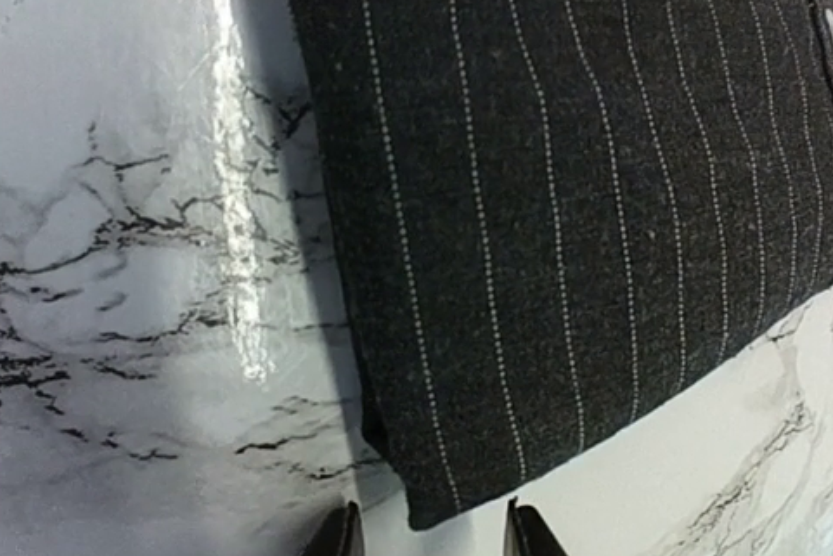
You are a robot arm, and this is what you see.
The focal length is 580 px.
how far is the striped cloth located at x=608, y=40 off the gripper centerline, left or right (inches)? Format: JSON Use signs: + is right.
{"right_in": 1.2}
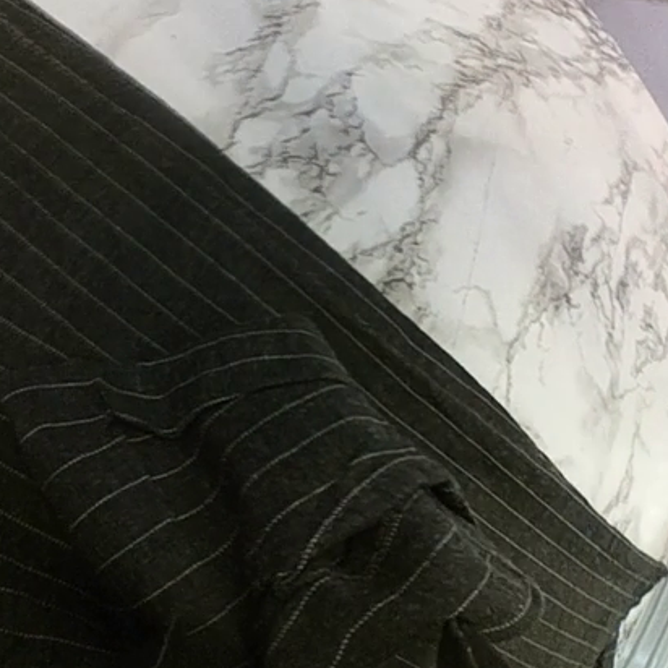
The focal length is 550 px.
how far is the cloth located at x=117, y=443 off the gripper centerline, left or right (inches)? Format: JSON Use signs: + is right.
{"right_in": -2.1}
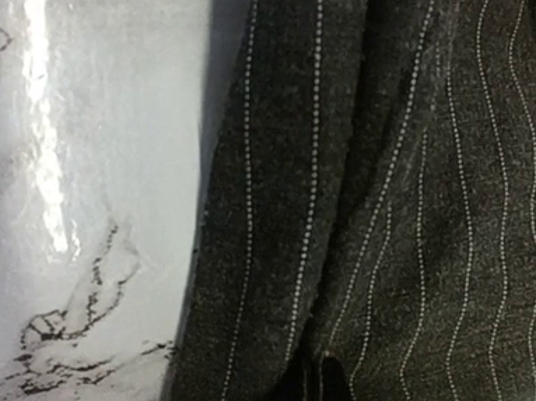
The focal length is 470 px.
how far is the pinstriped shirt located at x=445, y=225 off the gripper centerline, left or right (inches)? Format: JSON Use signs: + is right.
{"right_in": 1.2}
